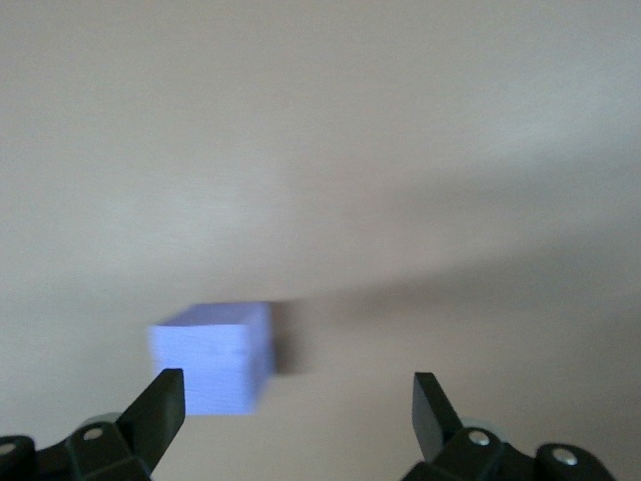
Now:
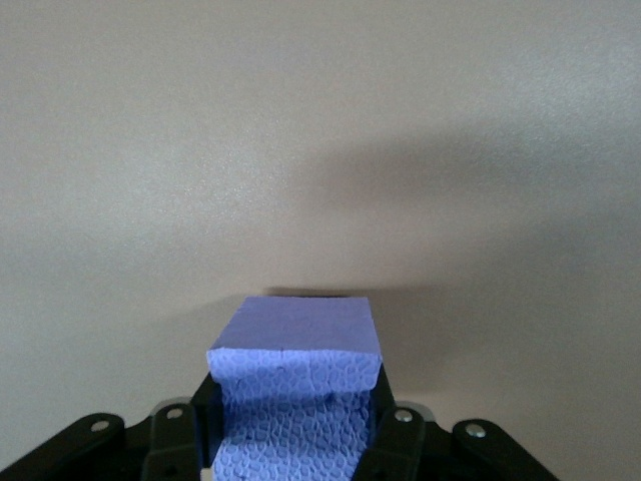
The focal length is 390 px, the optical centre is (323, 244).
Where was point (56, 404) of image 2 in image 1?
[62, 375]
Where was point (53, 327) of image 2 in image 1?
[60, 321]
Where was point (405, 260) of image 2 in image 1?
[287, 266]
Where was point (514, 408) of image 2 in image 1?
[371, 367]
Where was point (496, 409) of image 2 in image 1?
[359, 368]
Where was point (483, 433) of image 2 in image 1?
on the gripper
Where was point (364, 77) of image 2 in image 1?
[252, 150]
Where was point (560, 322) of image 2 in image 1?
[395, 304]
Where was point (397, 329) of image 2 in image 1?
[286, 313]
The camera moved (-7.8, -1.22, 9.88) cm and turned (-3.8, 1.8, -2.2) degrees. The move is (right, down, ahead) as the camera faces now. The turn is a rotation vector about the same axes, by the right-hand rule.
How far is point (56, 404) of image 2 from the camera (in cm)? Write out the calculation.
In image 1: (62, 375)
Lens distortion: small
Corrected for the turn = (62, 375) rotated by (3.8, -1.8, 2.2) degrees = (45, 339)
Disparity in y = 339 - 404 = -65 px
Pixels from centre = 339 - 244 = 95 px
Depth = (focal length * move down - pixels from centre * move ahead) / disparity = (390 * (-1.22) - 95 * 9.88) / (-65) = (-475.8 - 938.6) / (-65) = -1414.4 / (-65) = 21.8 cm
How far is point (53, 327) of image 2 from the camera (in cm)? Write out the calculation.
In image 1: (60, 321)
Lens distortion: small
Corrected for the turn = (60, 321) rotated by (3.8, -1.8, 2.2) degrees = (42, 285)
Disparity in y = 285 - 327 = -42 px
Pixels from centre = 285 - 244 = 41 px
Depth = (focal length * move down - pixels from centre * move ahead) / disparity = (390 * (-1.22) - 41 * 9.88) / (-42) = (-475.8 - 405.08) / (-42) = -880.88 / (-42) = 21.0 cm
